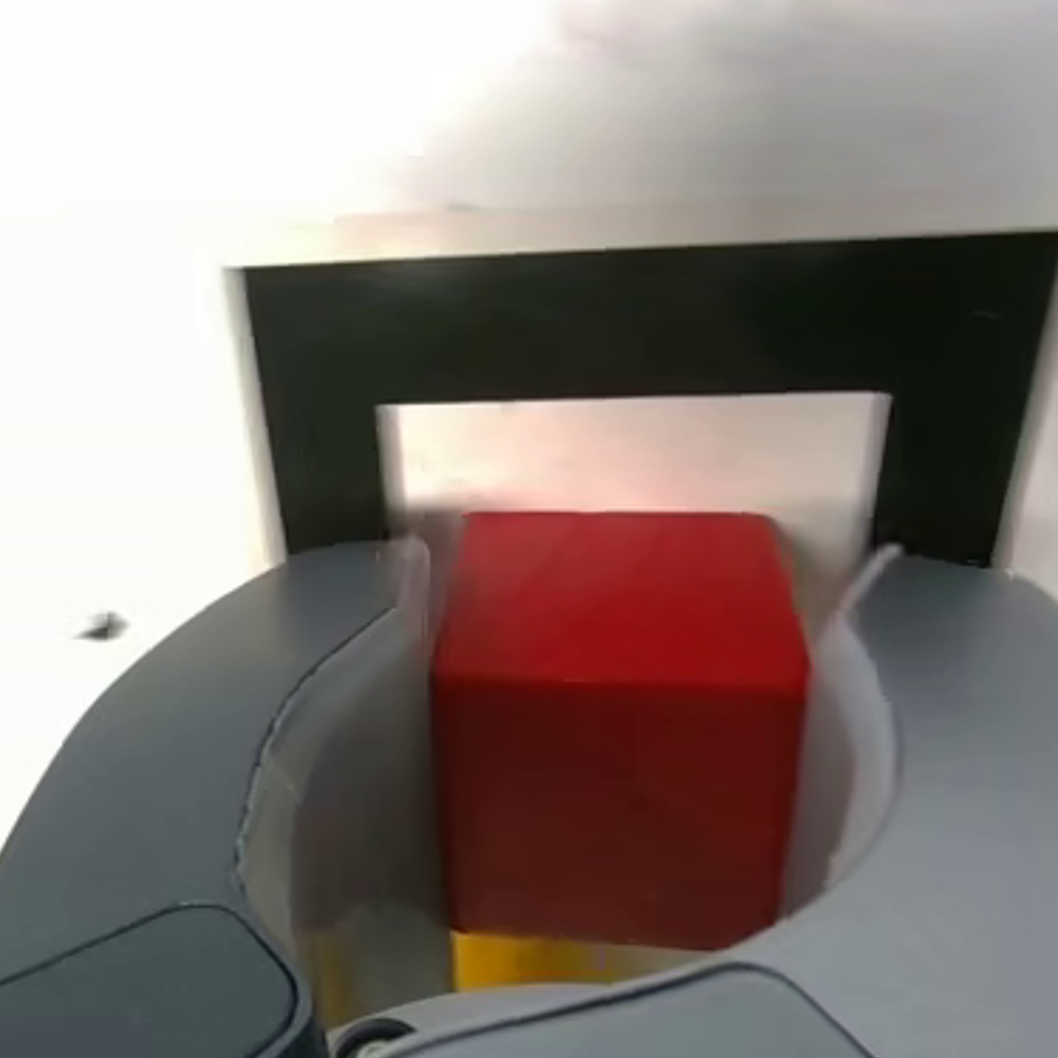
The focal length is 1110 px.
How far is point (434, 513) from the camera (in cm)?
15.1
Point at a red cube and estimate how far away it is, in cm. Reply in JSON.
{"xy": [623, 652], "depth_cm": 11.7}
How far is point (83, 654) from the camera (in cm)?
17.2
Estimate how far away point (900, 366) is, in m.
0.131
